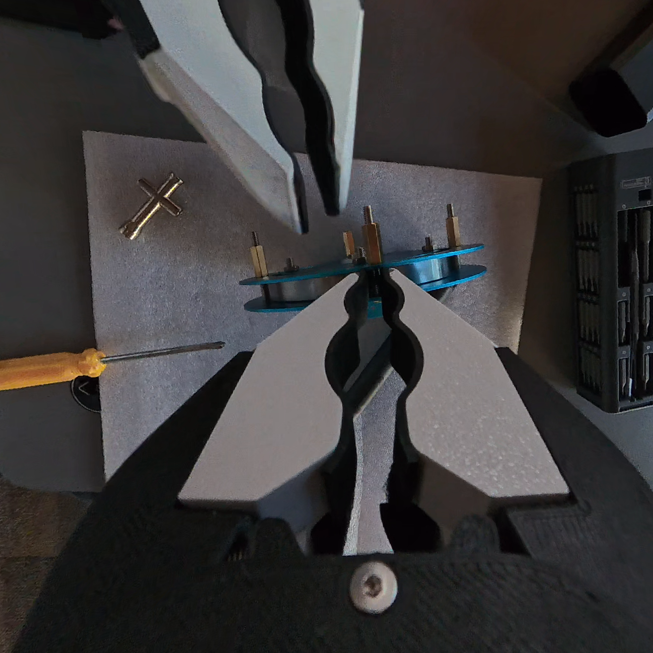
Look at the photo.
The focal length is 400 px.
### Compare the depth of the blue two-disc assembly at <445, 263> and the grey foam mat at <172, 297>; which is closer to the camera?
the blue two-disc assembly

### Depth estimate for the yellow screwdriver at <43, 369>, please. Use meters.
0.261 m

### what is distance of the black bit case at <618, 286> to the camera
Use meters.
0.228 m

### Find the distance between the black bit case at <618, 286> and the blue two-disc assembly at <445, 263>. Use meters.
0.151 m

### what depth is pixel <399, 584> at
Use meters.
0.051 m

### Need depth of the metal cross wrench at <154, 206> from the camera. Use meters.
0.245 m

